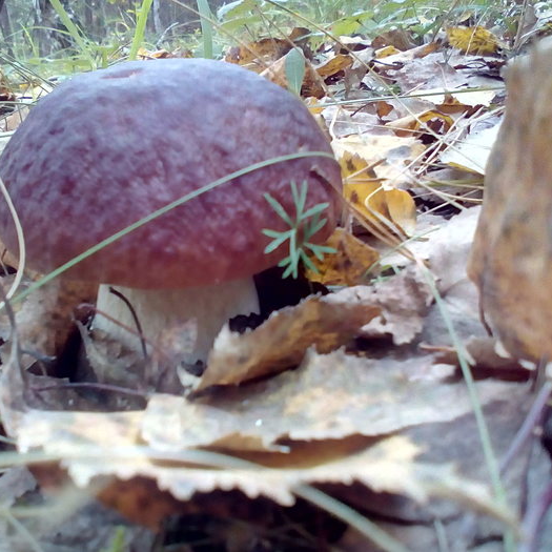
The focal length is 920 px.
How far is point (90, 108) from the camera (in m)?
0.220
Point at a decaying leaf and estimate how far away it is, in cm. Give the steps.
Position in the image: (314, 405)
Edge pixels: (144, 427), (507, 386)
Size in the image = sqrt((507 - 144)^2 + (427 - 386)^2) = 365 px
Physical size ≈ 7.3 cm
Distance = focal length * physical size / size in the image = 920 * 7.3 / 365 = 18.4 cm
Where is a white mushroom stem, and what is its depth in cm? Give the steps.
Position in the image: (175, 311)
Edge pixels: (95, 320), (257, 305)
Size in the image = sqrt((257 - 95)^2 + (320 - 305)^2) = 163 px
Physical size ≈ 4.3 cm
Distance = focal length * physical size / size in the image = 920 * 4.3 / 163 = 24.3 cm
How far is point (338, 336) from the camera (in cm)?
21.1
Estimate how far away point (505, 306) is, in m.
0.185
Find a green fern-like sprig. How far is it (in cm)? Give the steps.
Position in the image: (298, 231)
Edge pixels: (294, 182), (298, 276)
Size in the image = sqrt((298 - 294)^2 + (276 - 182)^2) = 94 px
Physical size ≈ 2.3 cm
Distance = focal length * physical size / size in the image = 920 * 2.3 / 94 = 22.5 cm
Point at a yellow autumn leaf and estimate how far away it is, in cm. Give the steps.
Position in the image: (344, 261)
Edge pixels: (310, 281), (369, 246)
Size in the image = sqrt((369 - 310)^2 + (281 - 246)^2) = 69 px
Physical size ≈ 1.9 cm
Distance = focal length * physical size / size in the image = 920 * 1.9 / 69 = 25.3 cm
